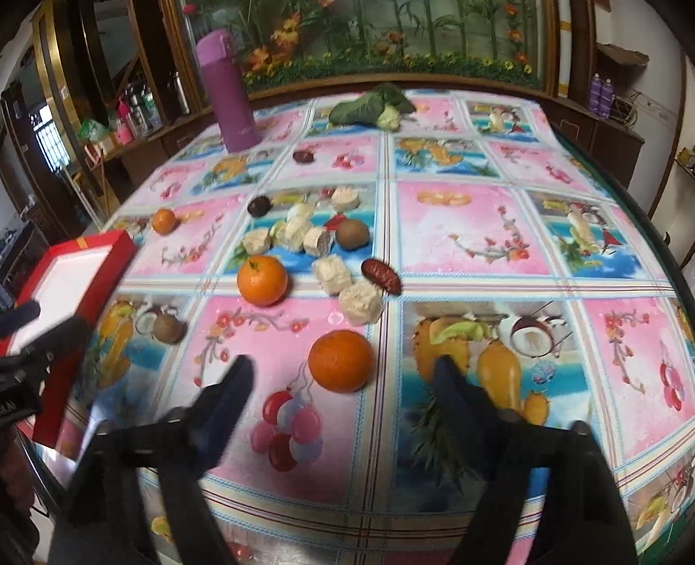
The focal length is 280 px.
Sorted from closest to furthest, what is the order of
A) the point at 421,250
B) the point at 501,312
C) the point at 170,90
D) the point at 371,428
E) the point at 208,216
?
the point at 371,428
the point at 501,312
the point at 421,250
the point at 208,216
the point at 170,90

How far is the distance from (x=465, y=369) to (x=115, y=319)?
29.6 centimetres

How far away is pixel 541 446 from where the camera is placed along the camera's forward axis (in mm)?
53

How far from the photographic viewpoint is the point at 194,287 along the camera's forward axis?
0.688 ft

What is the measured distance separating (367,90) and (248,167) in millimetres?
966

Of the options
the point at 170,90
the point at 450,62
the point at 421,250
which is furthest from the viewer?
the point at 170,90

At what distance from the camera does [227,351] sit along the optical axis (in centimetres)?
16.5

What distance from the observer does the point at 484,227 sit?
8.45 inches

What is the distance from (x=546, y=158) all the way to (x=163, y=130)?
1.613 meters

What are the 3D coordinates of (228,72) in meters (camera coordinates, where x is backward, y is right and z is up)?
(-0.307, -0.180, 0.325)

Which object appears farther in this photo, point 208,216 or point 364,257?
point 208,216

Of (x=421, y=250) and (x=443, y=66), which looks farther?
(x=443, y=66)

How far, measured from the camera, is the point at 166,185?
0.380m

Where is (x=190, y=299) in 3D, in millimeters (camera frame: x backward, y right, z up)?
(-201, -128, -13)

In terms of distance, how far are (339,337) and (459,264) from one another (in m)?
0.111

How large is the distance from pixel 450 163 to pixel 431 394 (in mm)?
272

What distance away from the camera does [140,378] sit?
0.154 metres

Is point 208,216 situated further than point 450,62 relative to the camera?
No

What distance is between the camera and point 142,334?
0.182 meters

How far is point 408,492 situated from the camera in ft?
0.328

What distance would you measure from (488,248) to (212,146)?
53.3 centimetres

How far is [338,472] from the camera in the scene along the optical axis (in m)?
0.111

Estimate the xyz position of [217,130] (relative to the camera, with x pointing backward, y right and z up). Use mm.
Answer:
(-529, -304, 359)
